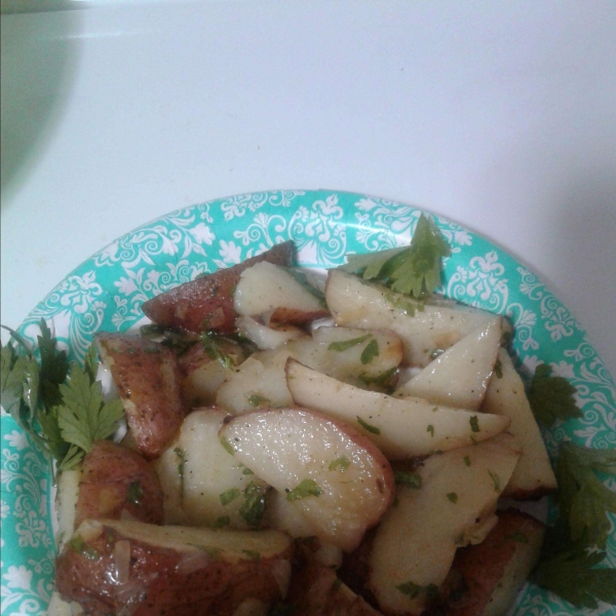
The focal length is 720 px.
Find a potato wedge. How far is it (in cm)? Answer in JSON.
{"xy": [391, 415], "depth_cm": 23.1}
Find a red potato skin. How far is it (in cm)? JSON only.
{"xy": [208, 297], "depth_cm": 26.9}
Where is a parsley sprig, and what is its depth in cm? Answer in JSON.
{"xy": [406, 262], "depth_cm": 26.5}
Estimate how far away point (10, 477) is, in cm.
26.4
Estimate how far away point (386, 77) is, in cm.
32.1
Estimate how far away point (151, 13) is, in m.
0.363
